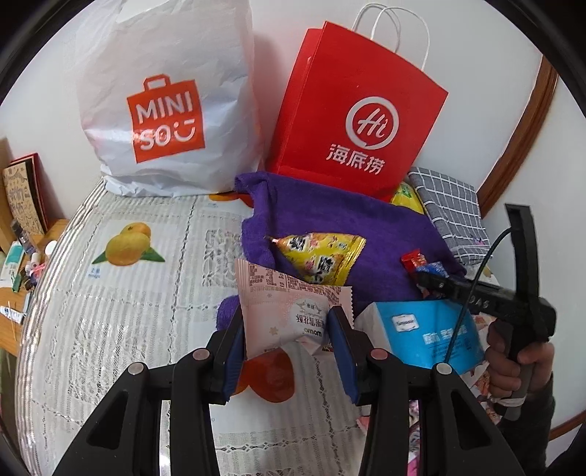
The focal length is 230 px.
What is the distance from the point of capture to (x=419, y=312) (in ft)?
0.564

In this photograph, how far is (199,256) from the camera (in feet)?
0.723

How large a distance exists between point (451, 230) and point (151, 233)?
51.4cm

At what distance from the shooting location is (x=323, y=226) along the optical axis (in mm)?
312

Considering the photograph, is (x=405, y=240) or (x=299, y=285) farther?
(x=405, y=240)

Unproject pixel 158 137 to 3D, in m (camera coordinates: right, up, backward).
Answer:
(-0.148, 0.133, -0.199)

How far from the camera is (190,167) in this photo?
23.9 cm

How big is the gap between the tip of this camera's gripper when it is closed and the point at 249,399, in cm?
8.2

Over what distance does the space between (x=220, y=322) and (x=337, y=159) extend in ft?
0.892

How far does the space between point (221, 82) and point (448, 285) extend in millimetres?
312

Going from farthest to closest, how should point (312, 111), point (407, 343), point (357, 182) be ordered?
point (357, 182) → point (312, 111) → point (407, 343)

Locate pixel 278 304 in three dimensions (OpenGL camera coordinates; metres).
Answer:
(-0.005, -0.025, -0.108)

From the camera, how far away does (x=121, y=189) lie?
239mm

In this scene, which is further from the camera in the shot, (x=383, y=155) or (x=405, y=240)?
(x=405, y=240)

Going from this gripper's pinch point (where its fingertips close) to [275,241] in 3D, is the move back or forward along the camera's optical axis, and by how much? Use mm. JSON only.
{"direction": "forward", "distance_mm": 79}

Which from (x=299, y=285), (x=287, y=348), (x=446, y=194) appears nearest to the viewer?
(x=299, y=285)

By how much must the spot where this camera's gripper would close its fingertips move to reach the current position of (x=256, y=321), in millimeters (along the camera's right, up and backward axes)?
(-15, 4, 31)

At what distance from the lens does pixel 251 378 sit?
0.509ft

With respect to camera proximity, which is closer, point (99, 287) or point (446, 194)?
point (99, 287)

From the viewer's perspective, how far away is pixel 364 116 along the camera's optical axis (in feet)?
0.836

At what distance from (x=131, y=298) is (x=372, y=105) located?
36.1 cm

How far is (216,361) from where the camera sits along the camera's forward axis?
0.228 ft

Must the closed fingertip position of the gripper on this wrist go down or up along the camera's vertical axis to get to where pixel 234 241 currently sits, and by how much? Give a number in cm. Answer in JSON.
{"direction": "up", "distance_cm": 5.0}

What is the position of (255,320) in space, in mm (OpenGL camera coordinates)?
(-15, -30, -100)

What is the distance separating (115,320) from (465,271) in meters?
0.479

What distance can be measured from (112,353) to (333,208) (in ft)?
1.103

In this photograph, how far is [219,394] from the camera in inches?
2.40
